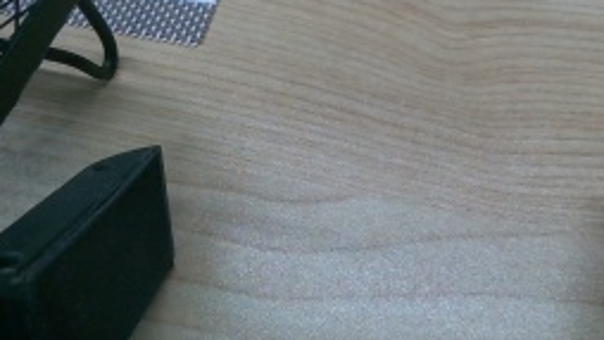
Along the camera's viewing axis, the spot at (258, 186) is 0.11 metres out.
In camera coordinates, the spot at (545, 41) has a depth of 0.12 metres.
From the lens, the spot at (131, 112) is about 0.12 metres away.
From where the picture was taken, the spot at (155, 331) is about 0.10 metres away.
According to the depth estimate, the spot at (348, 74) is 0.12 metres from the camera.
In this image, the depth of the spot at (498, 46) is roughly 0.12 metres.
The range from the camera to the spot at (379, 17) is 0.12 metres.
